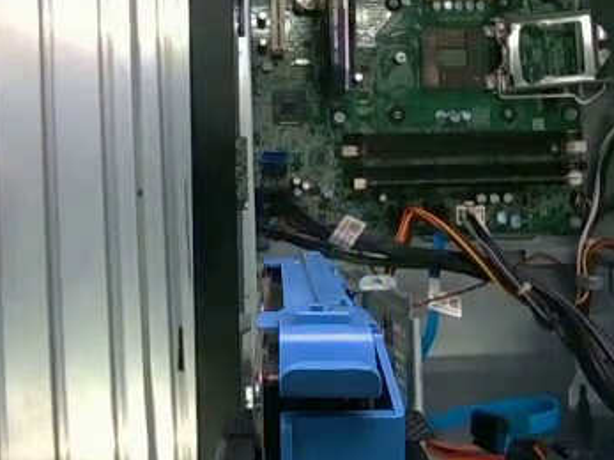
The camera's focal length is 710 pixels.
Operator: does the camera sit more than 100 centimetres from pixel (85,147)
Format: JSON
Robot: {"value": false}
